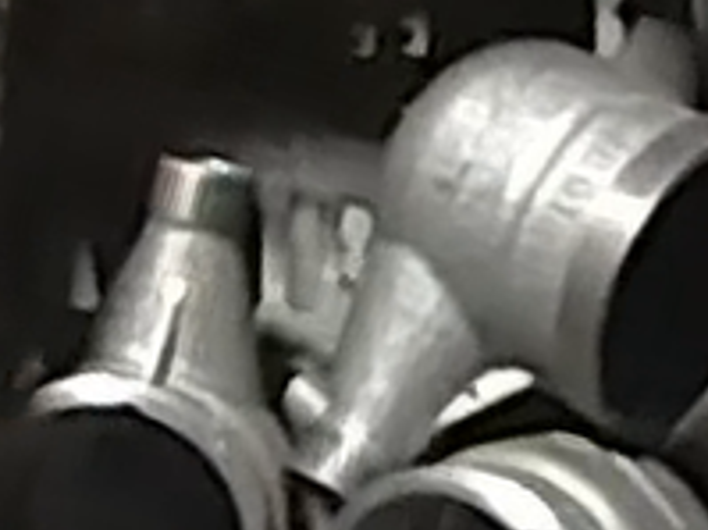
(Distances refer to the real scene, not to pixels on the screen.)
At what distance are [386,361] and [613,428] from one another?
0.187 ft

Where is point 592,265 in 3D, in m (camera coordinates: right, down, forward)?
(0.055, 0.000, 0.535)

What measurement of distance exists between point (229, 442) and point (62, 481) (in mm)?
69

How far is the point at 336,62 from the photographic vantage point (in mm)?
656

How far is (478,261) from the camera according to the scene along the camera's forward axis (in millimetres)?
550

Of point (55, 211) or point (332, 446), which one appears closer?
point (332, 446)

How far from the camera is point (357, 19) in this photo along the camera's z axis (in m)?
0.654

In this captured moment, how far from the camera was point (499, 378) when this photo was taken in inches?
22.40

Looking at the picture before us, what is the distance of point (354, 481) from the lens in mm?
557

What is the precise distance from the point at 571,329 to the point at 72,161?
170mm

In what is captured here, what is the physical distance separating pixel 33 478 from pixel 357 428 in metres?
0.085

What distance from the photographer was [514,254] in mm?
546

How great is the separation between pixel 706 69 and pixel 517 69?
0.052 meters

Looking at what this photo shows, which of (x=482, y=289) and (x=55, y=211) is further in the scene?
(x=55, y=211)

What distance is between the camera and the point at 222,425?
0.551 meters

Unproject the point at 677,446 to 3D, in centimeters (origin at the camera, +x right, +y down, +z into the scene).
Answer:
(7.8, 4.4, 56.4)

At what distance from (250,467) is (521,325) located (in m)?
0.072

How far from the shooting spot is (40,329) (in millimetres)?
642

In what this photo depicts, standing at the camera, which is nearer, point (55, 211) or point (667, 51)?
point (667, 51)

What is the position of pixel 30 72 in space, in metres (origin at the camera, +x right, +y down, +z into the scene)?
(-0.089, -0.053, 0.638)

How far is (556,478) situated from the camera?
54.8cm
